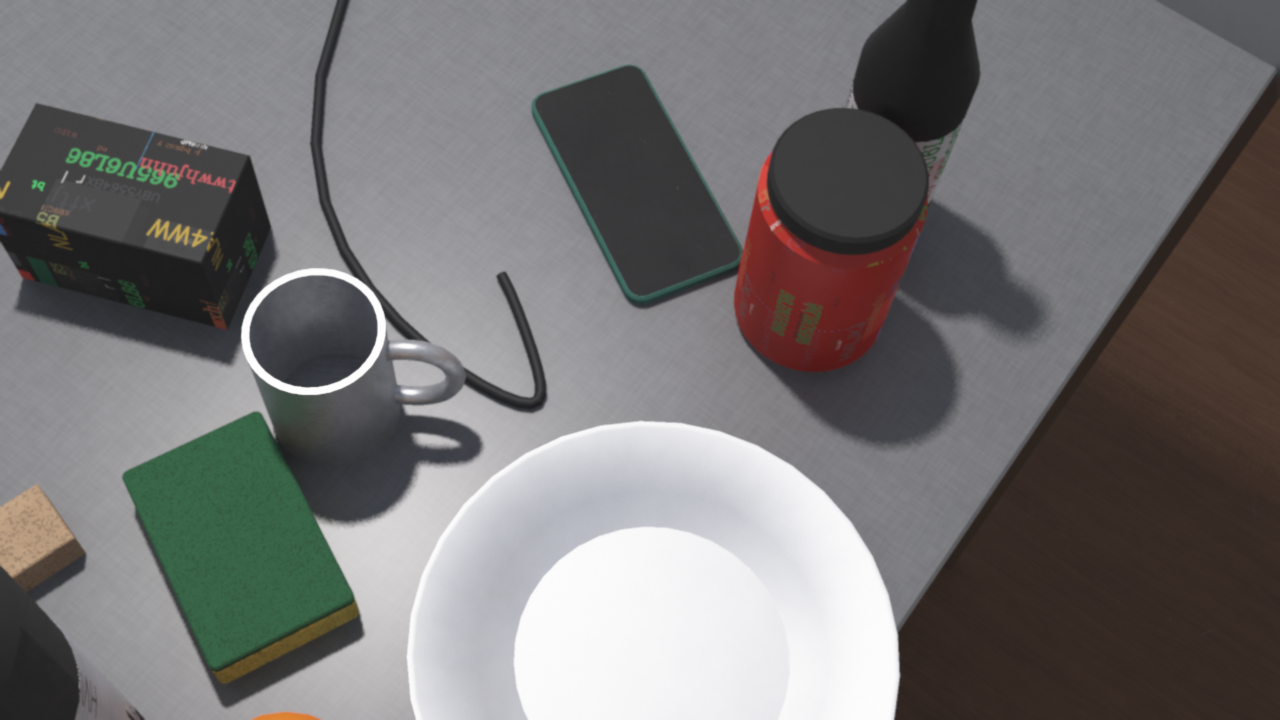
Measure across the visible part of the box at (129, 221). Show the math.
Actual size: about 9.4 cm
Endpoints: (110, 299), (152, 132)
Size in pixels = sqrt((152 - 110)^2 + (299 - 132)^2) = 172 px
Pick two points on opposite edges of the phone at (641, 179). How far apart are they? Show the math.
Actual size: about 7.3 cm
Endpoints: (581, 211), (690, 155)
Size in pixels = sqrt((690 - 581)^2 + (211 - 155)^2) = 123 px
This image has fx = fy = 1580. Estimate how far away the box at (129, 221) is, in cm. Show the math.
Distance from the camera = focal length * actual size / size in pixels = 1580 * 9.4 / 172 = 86.3 cm
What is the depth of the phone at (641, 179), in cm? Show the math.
Distance from the camera = focal length * actual size / size in pixels = 1580 * 7.3 / 123 = 93.8 cm
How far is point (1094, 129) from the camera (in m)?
0.940
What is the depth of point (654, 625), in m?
0.786
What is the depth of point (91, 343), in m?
0.843
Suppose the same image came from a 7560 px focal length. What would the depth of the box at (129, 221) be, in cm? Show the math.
Distance from the camera = focal length * actual size / size in pixels = 7560 * 9.4 / 172 = 413.2 cm
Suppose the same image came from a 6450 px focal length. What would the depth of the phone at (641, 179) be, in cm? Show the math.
Distance from the camera = focal length * actual size / size in pixels = 6450 * 7.3 / 123 = 382.8 cm
